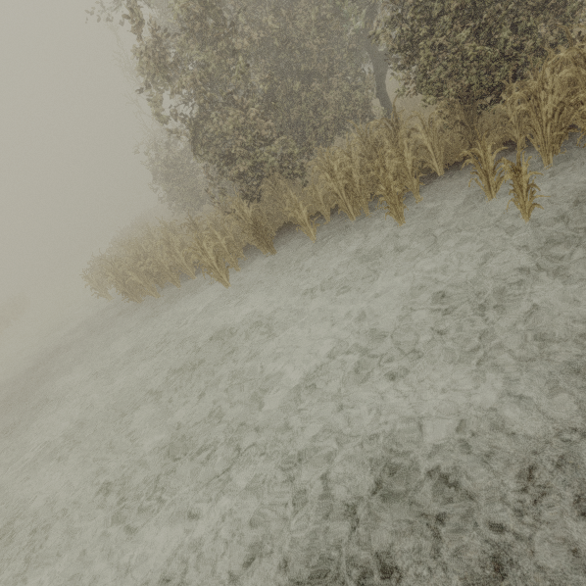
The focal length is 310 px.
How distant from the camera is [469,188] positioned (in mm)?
6832

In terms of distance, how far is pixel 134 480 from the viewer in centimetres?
517

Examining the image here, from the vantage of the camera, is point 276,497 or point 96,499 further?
point 96,499

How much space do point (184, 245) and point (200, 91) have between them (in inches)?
225

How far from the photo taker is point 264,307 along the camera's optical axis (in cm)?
746

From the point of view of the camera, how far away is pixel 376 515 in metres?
3.14

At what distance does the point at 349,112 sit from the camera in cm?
1194

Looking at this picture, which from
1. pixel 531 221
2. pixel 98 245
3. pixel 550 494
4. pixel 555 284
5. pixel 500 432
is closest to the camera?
pixel 550 494

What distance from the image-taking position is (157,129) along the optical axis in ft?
70.5

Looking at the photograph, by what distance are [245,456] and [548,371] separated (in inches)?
150

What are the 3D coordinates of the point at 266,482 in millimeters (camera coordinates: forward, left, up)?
(3991, 344, -2377)

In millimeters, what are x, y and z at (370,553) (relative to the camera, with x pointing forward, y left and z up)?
(2934, -707, -2369)

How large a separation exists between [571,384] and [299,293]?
15.8ft

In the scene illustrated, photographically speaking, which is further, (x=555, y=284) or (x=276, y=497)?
(x=555, y=284)

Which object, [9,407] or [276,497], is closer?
[276,497]

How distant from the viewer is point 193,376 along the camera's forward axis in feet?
21.9

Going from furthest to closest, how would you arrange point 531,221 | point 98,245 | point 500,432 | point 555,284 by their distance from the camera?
point 98,245 → point 531,221 → point 555,284 → point 500,432

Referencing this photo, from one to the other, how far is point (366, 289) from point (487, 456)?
3.38m

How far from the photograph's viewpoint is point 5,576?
493 centimetres

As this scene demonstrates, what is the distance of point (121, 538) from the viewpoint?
4.42 meters

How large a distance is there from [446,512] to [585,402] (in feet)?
5.41

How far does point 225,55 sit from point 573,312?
10.1m

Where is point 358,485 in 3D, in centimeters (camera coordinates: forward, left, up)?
(343, -69, -206)
